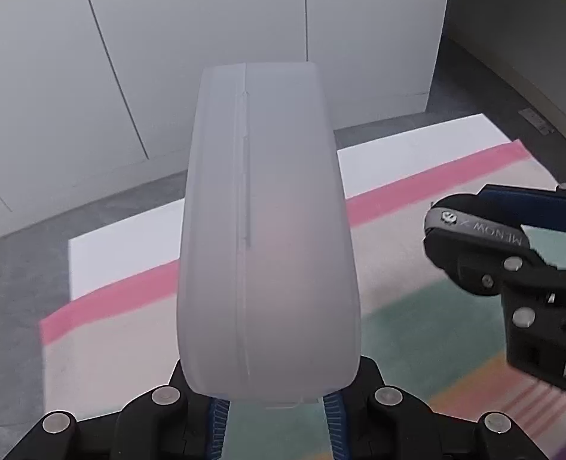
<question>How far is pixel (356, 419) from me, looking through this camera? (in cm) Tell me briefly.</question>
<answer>Along the camera's viewing axis, pixel (356, 419) is 7.2 centimetres out.</answer>
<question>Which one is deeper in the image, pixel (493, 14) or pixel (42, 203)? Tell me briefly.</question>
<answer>Given pixel (42, 203) and pixel (493, 14), the farther one from the lens is pixel (493, 14).</answer>
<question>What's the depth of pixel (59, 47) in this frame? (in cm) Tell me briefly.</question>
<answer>The estimated depth of pixel (59, 47) from the camera is 62.0 centimetres.</answer>
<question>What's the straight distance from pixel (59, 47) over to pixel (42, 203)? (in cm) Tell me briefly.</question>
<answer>The distance of pixel (59, 47) from pixel (42, 203) is about 49.5 centimetres.</answer>
